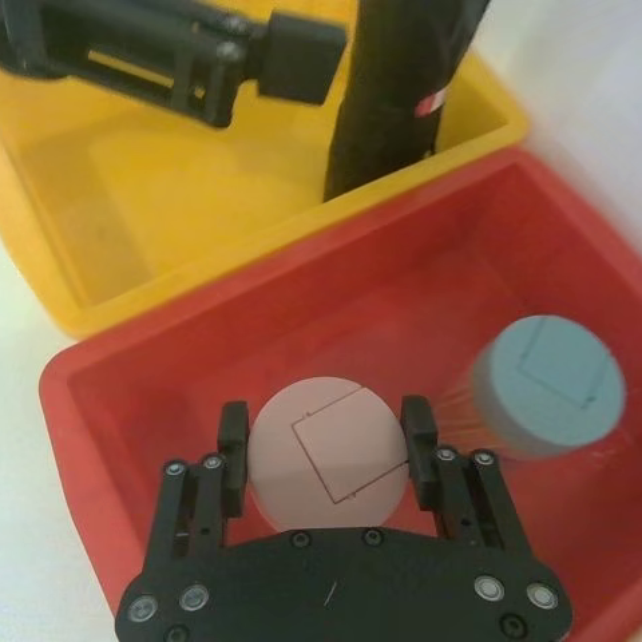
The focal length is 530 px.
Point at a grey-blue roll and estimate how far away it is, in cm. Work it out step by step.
Position in the image: (546, 381)
Opposite edges: (497, 336), (600, 438)
Size in the image = √((600 − 497)² + (438 − 336)²) = 145 px
True size ≈ 4.8 cm
Distance = focal length × true size ÷ size in the image = 530 × 4.8 ÷ 145 = 17.5 cm
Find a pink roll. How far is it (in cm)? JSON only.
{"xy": [323, 456], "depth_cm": 16.5}
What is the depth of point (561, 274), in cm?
25.3
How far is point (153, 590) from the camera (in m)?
0.104
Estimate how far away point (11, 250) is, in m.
0.207
